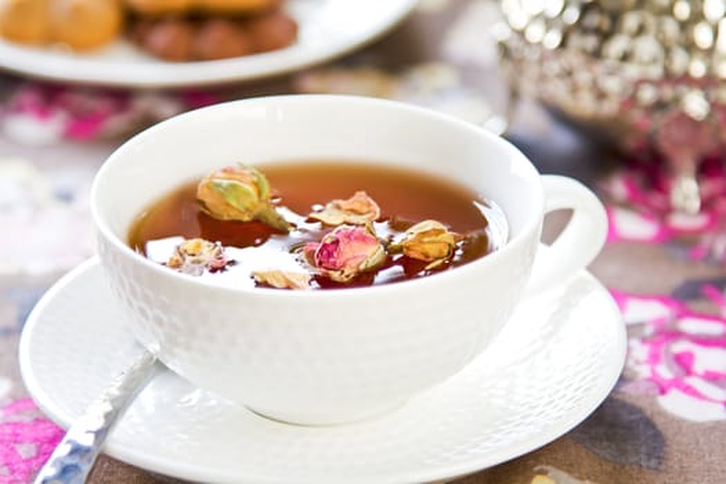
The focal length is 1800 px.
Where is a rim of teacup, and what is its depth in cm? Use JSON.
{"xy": [318, 293], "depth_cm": 35.2}
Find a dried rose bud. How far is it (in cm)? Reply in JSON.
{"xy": [239, 197], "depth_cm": 40.4}
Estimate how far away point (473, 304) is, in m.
0.366
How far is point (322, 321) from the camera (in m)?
0.354
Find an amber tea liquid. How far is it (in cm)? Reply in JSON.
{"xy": [317, 192], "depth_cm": 42.6}
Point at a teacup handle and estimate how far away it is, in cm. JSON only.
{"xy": [571, 235], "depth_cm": 42.5}
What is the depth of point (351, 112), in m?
0.434
